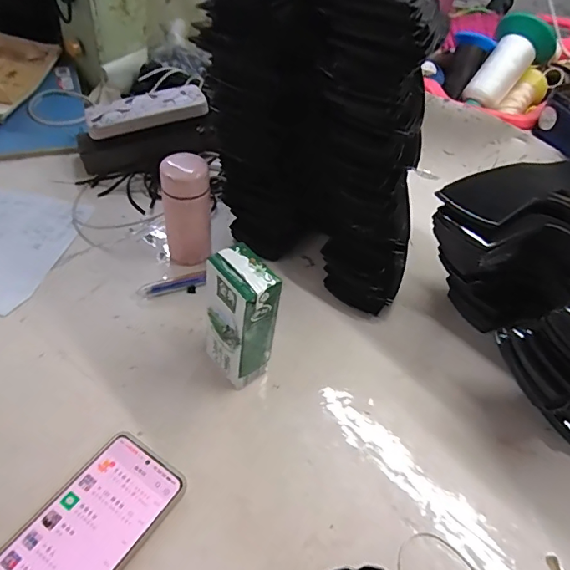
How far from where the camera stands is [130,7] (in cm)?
71.9

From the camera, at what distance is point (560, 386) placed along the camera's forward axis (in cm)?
37.6

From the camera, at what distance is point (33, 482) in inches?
14.65

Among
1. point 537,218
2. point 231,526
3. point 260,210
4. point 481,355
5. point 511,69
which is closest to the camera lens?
point 231,526

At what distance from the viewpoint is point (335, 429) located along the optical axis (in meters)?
0.43

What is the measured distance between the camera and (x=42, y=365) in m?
0.44

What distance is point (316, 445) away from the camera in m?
0.42

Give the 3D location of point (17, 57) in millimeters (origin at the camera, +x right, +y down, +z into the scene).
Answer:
(-417, -354, 734)

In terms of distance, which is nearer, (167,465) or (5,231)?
(167,465)

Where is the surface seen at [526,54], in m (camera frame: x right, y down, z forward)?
(0.339, -0.323, 0.660)

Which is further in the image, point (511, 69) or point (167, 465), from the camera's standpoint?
point (511, 69)

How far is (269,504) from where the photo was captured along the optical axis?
1.258ft

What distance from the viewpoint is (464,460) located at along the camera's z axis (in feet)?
1.39

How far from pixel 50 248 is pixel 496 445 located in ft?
1.69

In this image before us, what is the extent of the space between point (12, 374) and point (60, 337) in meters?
0.05

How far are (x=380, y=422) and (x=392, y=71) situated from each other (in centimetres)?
30.4

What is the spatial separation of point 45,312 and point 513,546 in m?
0.47

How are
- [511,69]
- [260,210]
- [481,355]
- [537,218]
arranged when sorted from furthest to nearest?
[511,69], [260,210], [481,355], [537,218]

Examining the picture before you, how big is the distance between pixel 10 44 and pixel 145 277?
0.51 metres

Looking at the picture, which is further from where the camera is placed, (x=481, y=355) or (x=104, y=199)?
(x=104, y=199)

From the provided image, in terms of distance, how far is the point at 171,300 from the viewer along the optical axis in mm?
511

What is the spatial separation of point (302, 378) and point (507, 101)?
513mm

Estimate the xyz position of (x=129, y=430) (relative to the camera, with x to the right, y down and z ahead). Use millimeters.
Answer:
(-134, 126, 407)
